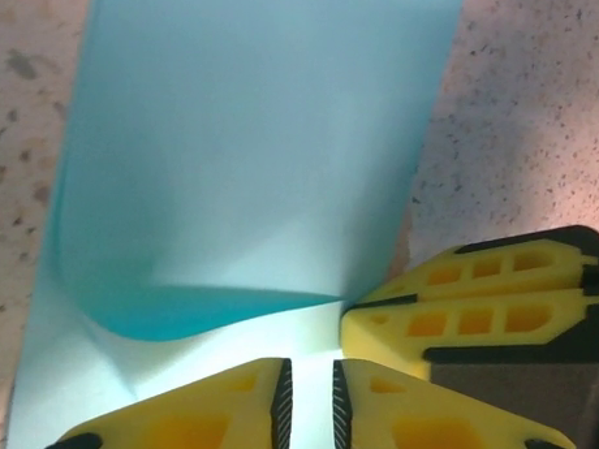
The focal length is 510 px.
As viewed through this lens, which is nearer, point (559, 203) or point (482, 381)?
point (482, 381)

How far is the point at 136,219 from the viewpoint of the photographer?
3.94 inches

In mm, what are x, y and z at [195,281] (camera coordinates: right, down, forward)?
(-23, 12, 113)

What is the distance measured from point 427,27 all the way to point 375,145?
0.036 m

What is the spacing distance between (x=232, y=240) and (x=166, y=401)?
48 mm

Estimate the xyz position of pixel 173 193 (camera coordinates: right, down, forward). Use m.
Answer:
(-0.026, -0.006, 0.104)

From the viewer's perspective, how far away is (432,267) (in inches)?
5.78

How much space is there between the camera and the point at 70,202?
0.092 m

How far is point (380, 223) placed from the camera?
0.478ft

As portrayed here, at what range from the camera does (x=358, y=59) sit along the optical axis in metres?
0.124

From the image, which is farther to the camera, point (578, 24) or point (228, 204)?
point (578, 24)

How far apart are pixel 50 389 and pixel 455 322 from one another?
0.287 feet

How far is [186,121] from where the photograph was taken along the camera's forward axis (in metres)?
0.101

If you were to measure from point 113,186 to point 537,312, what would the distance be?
0.309 feet

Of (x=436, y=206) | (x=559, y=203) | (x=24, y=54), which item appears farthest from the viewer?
(x=559, y=203)

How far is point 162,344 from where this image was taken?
0.112 meters

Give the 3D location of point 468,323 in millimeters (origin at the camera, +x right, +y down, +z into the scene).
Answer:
(40, 23, 120)

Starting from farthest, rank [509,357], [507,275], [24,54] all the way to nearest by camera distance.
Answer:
[507,275], [509,357], [24,54]

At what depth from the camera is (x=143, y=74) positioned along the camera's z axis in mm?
93

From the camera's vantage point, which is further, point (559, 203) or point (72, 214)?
point (559, 203)

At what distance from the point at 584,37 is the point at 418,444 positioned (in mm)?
183

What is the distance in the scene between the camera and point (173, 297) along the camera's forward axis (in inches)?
4.35

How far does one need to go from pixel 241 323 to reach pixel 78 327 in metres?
0.038
